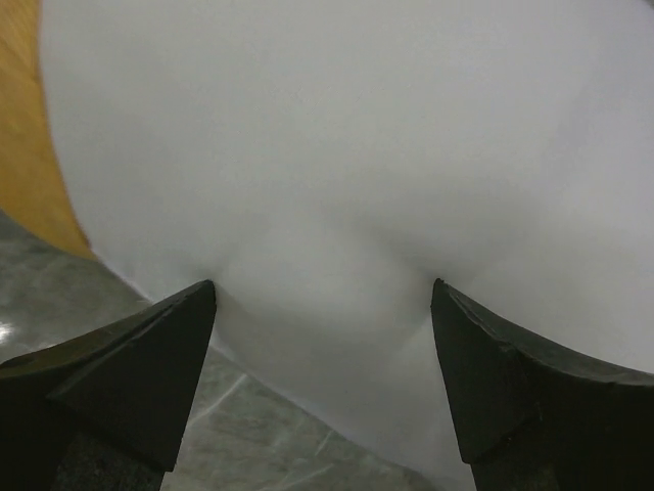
Of the pillow at column 357, row 153 and the spot at column 265, row 463, the one in front from the camera's view is the pillow at column 357, row 153.
In camera coordinates, the spot at column 254, row 258 has a depth of 151 mm.
The z-distance from the camera to the spot at column 621, row 291 is 162 mm.
Of the spot at column 456, row 345 and the spot at column 62, row 142, the more remote from the camera is the spot at column 62, row 142.
Looking through the camera, the spot at column 408, row 347 is about 162 mm away.
In this image, the depth of the spot at column 73, row 47 is roughly 132 mm.
